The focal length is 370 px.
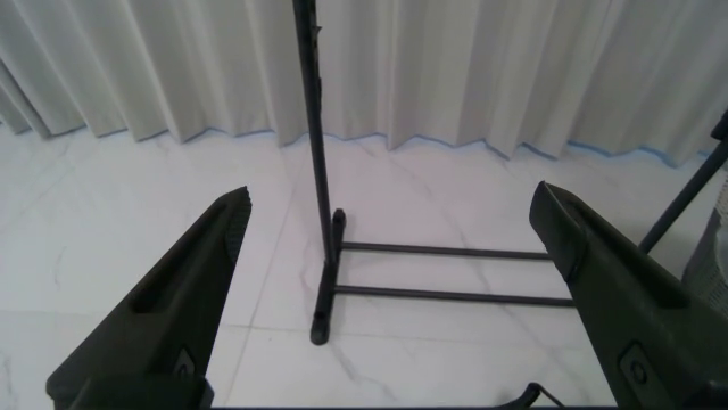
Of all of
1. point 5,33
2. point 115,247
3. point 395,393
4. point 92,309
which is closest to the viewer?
point 395,393

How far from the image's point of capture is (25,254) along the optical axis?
0.982 metres

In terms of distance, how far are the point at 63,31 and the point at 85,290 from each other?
87.0 centimetres

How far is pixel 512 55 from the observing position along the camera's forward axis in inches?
45.15

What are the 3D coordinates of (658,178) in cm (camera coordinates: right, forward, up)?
(102.2, 125.9, 10.1)

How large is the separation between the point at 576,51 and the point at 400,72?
0.534 m

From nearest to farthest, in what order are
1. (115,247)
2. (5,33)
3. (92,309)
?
(92,309) → (115,247) → (5,33)

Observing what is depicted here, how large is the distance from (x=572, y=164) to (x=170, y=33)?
56.99 inches

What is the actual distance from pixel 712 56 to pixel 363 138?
1.112 m

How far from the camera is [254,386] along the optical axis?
0.742 m

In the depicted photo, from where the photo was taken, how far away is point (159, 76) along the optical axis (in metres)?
1.223

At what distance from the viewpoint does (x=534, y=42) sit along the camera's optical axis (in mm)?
1083

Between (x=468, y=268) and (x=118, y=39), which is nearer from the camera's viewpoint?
(x=468, y=268)

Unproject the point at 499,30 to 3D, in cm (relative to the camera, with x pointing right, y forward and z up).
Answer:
(41.7, 111.0, 54.0)

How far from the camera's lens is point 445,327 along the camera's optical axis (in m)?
0.845

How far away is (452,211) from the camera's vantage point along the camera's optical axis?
3.699 feet

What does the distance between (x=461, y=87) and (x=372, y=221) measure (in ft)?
1.775

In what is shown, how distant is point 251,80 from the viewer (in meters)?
1.274

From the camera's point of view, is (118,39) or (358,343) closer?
(358,343)

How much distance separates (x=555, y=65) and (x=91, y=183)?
155.3cm

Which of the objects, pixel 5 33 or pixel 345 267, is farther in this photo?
pixel 5 33

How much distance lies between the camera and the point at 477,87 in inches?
48.01

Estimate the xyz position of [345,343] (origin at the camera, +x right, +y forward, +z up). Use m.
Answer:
(-0.039, 0.814, -0.303)
